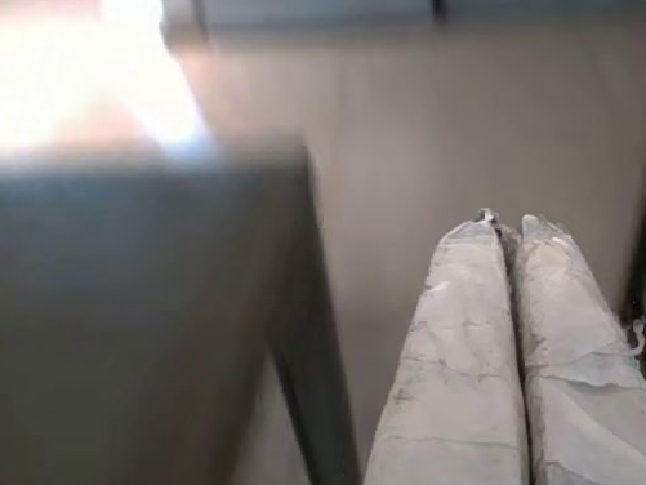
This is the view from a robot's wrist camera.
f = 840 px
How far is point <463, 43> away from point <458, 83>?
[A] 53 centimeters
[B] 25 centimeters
[B]
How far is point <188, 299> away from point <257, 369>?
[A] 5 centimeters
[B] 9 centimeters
[A]
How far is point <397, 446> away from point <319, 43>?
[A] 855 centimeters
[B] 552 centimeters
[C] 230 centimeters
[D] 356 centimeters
[C]
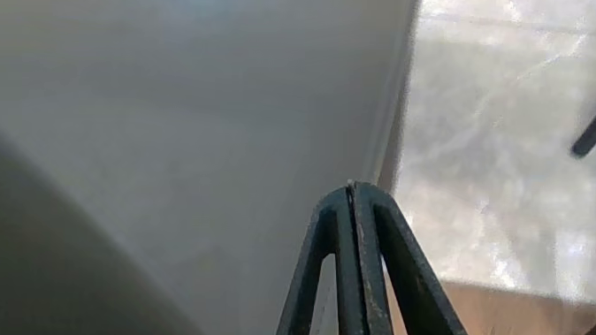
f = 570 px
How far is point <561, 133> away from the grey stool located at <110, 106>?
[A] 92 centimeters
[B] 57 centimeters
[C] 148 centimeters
[A]
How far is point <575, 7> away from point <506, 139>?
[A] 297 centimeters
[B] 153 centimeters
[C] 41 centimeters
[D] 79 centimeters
[C]
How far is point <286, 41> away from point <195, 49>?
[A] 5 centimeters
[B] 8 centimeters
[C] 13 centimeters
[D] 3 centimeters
[A]
